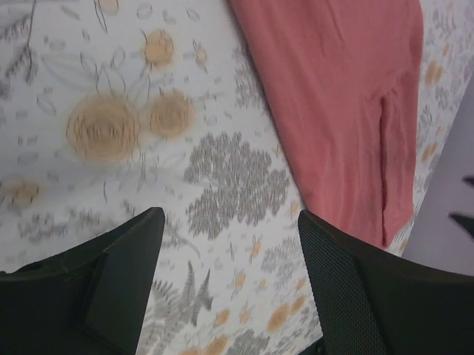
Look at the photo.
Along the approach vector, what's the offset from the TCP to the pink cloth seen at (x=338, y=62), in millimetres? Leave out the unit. 174
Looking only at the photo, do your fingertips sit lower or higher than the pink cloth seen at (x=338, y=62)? lower
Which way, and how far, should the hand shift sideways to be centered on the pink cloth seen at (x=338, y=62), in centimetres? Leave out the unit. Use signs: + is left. -9.9
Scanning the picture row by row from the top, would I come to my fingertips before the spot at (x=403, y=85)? no
